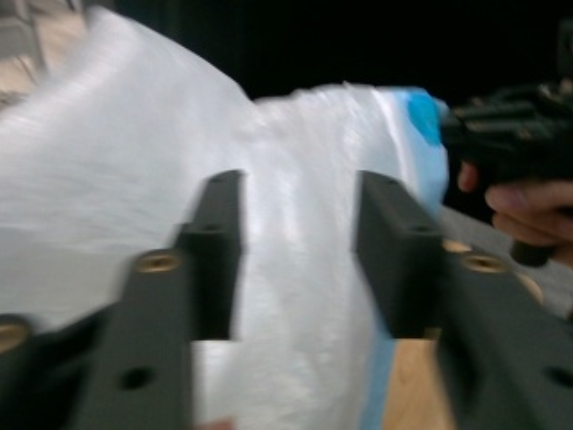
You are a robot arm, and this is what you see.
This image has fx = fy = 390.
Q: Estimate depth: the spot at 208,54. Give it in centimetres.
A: about 151.4 cm
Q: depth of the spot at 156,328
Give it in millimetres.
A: about 58 mm
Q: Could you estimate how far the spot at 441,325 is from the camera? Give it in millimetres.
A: about 81 mm
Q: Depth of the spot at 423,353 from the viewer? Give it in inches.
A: about 14.5 in
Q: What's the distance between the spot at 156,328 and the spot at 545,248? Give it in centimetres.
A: about 25.5 cm
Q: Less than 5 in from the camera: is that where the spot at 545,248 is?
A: no
